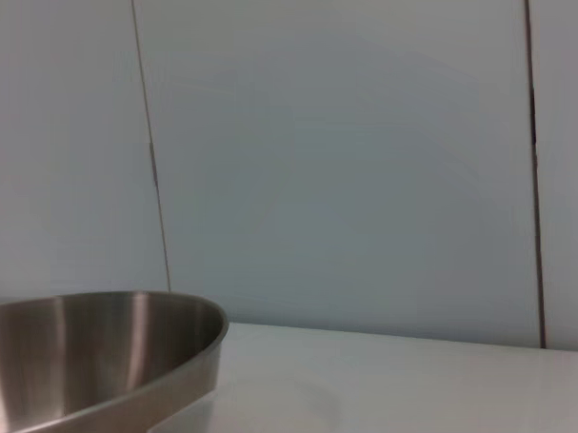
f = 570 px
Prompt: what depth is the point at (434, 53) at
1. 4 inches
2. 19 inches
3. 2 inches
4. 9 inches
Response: 2.

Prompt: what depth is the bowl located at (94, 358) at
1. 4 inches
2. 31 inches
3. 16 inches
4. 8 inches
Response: 3.

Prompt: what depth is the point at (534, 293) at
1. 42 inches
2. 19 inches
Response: 2.

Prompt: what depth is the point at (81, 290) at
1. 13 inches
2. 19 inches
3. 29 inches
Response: 3.

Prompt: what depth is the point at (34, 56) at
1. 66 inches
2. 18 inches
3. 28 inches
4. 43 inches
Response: 3.

